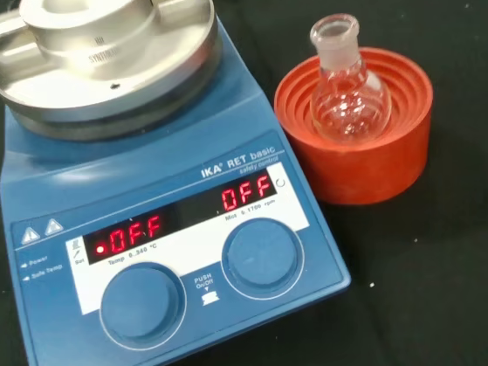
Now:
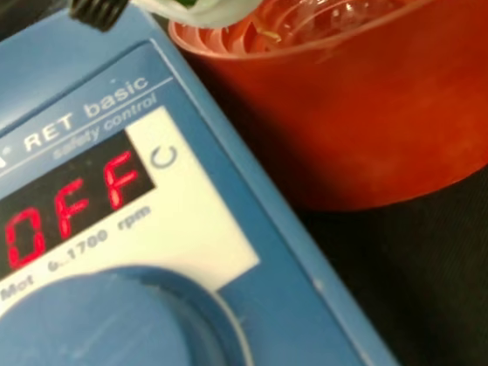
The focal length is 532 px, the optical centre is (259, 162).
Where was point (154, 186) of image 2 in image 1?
[276, 192]
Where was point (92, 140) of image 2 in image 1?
[254, 169]
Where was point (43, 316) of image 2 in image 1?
[253, 230]
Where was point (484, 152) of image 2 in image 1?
[391, 193]
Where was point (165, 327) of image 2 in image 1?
[287, 240]
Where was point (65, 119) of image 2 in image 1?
[242, 157]
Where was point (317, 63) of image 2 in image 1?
[337, 155]
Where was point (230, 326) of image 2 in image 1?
[298, 242]
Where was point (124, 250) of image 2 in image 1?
[266, 212]
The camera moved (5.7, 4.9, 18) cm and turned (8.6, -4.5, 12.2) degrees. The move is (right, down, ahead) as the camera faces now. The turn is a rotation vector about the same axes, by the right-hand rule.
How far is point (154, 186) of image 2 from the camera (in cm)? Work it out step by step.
Same point in image 1: (276, 192)
Lens distortion: small
Without the rotation = (276, 192) rotated by (-8.6, 4.5, -12.2) degrees = (333, 264)
Parallax in x = 333 − 154 = 179 px
Pixels from centre = 333 − 259 = 74 px
Depth = (focal length × move right − pixels from centre × move ahead) ÷ parallax = (532 × 5.7 − 74 × 18) ÷ 179 = (3032.4 − 1332) ÷ 179 = 1700.4 ÷ 179 = 9.5 cm
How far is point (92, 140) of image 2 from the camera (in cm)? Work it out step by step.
Same point in image 1: (254, 169)
Lens distortion: small
Without the rotation = (254, 169) rotated by (-8.6, 4.5, -12.2) degrees = (306, 246)
Parallax in x = 306 − 92 = 214 px
Pixels from centre = 306 − 259 = 47 px
Depth = (focal length × move right − pixels from centre × move ahead) ÷ parallax = (532 × 5.7 − 47 × 18) ÷ 214 = (3032.4 − 846) ÷ 214 = 2186.4 ÷ 214 = 10.2 cm
